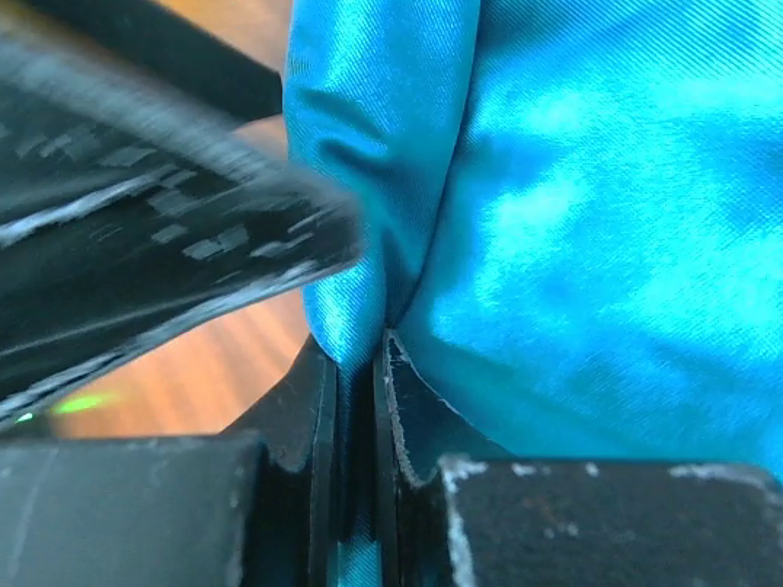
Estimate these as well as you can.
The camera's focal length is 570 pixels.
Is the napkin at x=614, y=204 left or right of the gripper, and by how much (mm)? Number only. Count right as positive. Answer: +48
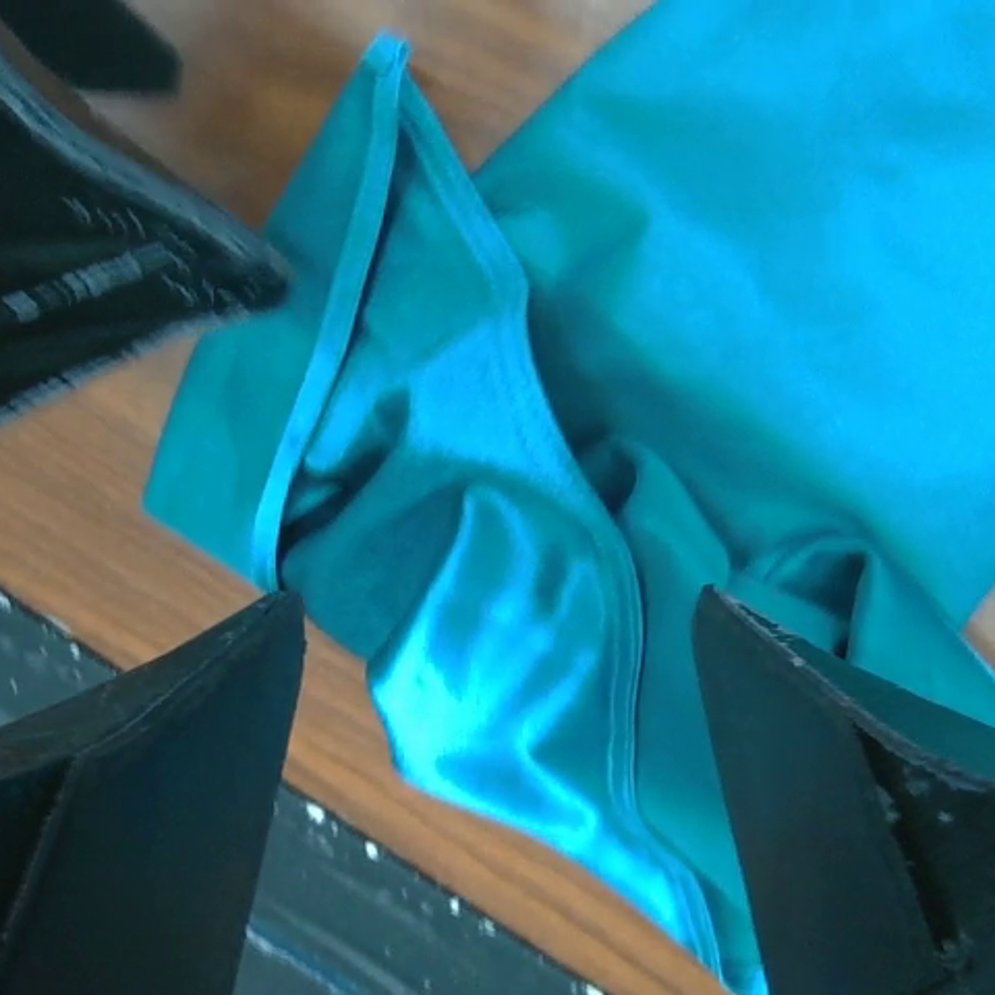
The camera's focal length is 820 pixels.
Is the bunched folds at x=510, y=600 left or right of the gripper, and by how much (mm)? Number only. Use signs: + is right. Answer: +3
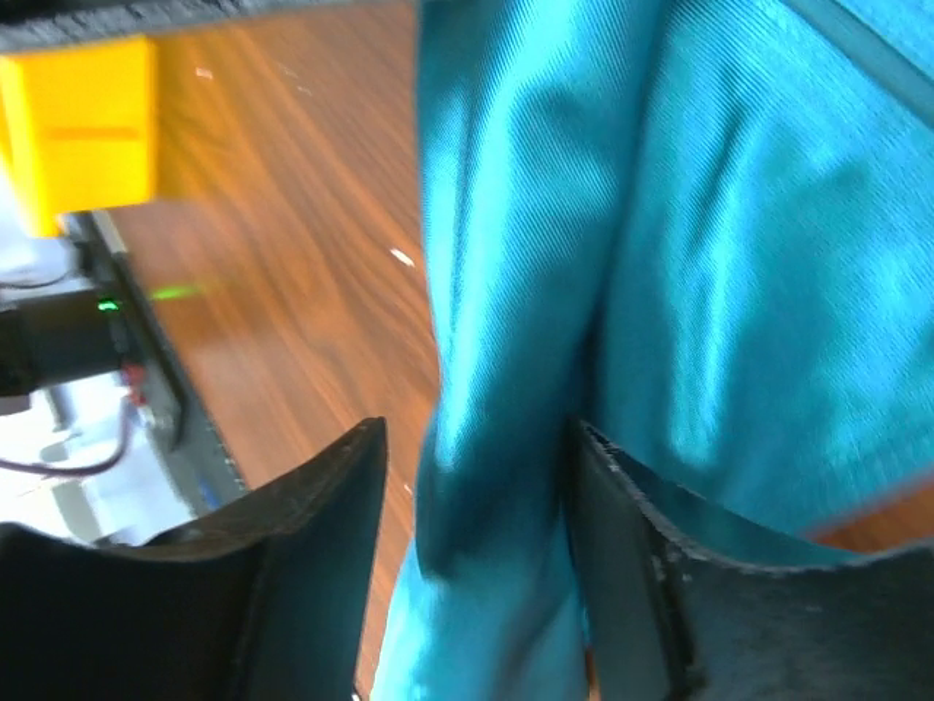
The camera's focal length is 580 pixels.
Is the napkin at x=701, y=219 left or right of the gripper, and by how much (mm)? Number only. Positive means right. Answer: +46
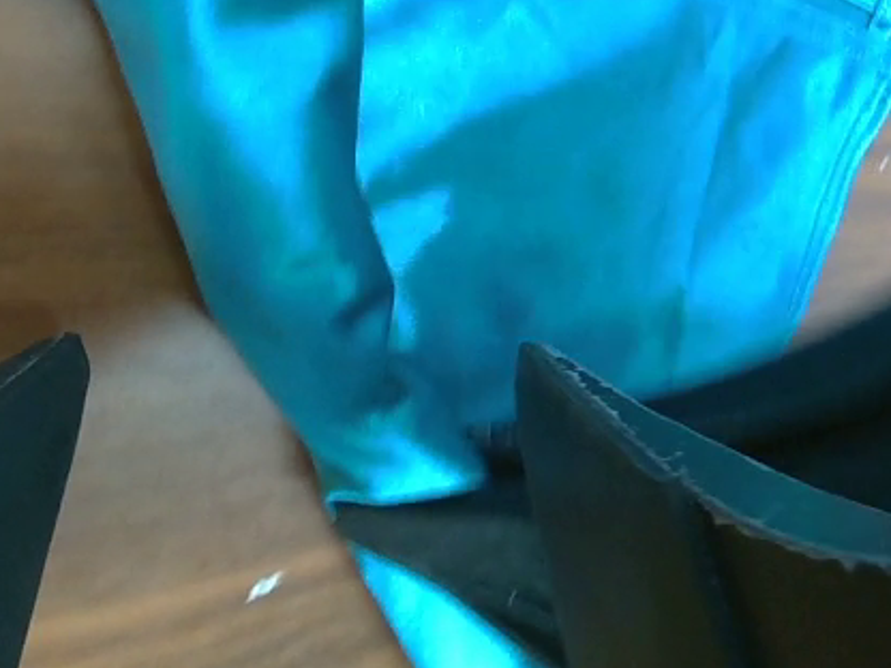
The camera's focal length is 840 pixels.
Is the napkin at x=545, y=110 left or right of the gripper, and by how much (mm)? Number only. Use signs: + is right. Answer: +53
